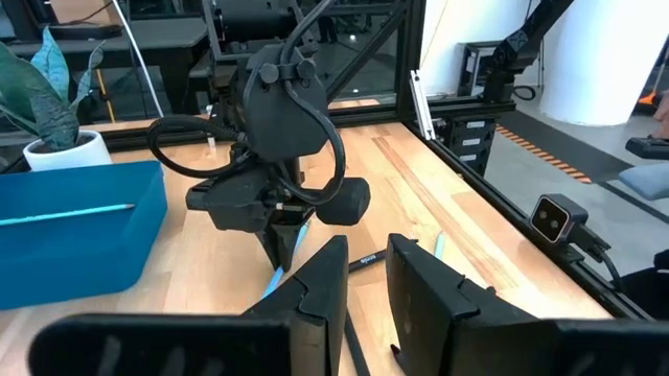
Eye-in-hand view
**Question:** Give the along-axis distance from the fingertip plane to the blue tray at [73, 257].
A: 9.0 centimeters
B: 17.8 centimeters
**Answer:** B

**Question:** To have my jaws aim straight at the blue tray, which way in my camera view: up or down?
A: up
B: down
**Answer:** B

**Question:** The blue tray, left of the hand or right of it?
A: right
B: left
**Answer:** B

